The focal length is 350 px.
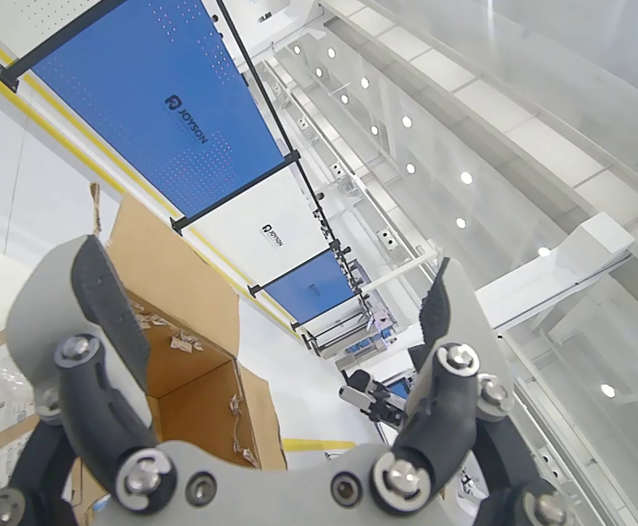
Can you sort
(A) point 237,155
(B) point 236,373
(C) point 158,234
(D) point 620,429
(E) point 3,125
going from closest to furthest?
(C) point 158,234, (B) point 236,373, (E) point 3,125, (A) point 237,155, (D) point 620,429

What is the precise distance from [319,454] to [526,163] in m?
7.166

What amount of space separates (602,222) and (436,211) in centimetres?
355.8

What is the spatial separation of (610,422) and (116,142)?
1060.2cm

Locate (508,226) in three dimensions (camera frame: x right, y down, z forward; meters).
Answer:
(4.189, -0.828, 8.117)

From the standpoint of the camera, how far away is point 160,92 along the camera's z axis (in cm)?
185.9

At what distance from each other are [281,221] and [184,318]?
2790mm

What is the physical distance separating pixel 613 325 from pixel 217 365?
9.159 metres

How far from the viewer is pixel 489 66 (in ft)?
26.056

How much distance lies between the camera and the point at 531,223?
7962 mm

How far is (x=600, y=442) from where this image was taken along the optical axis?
7974 millimetres

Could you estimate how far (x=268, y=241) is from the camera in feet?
10.998

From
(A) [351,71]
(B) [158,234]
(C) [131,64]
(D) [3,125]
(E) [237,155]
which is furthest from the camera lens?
(A) [351,71]

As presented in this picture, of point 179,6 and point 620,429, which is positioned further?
point 620,429

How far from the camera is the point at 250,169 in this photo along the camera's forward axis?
2582 millimetres

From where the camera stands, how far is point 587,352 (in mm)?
8113

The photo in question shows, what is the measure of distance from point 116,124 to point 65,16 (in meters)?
0.592

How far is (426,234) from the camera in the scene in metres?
8.995

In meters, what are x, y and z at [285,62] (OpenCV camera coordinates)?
(-1.020, -6.345, 10.503)

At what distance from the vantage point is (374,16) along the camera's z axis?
9.041 m

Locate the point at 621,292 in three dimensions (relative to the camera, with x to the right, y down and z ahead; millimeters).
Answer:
(5764, 570, 6996)

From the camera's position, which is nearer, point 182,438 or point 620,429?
point 182,438

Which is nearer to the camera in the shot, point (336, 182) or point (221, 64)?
point (221, 64)
